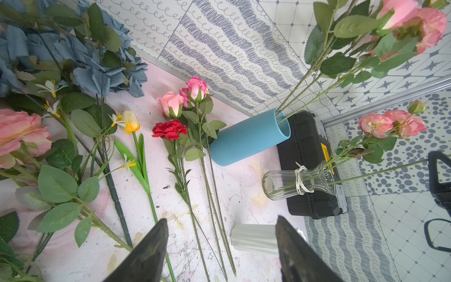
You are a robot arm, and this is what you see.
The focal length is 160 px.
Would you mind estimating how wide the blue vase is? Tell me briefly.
0.08 meters, roughly.

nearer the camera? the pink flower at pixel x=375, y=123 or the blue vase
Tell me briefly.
The blue vase.

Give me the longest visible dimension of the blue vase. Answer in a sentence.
I'd put the blue vase at 0.22 meters.

